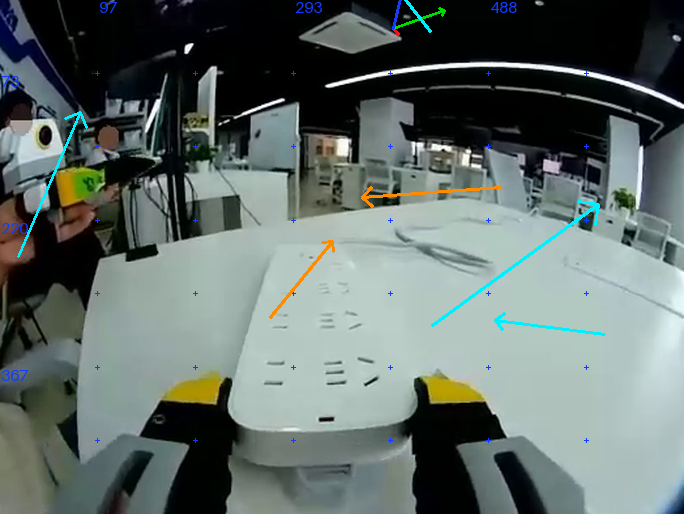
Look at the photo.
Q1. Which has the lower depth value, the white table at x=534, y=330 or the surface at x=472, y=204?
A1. white table at x=534, y=330

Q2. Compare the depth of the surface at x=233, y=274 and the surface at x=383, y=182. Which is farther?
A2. surface at x=383, y=182

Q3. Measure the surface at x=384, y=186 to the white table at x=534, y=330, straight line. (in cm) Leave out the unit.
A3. 376.6

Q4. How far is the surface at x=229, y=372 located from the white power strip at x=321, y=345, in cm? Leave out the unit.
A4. 7.0

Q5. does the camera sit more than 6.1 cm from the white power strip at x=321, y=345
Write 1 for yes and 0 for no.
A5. 1

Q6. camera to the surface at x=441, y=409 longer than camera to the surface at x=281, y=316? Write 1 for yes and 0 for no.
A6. 0

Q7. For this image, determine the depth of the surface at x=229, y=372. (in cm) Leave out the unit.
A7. 14.1

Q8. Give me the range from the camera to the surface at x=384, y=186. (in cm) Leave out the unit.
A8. 377.8

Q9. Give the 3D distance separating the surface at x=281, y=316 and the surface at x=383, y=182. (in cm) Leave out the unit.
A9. 385.3

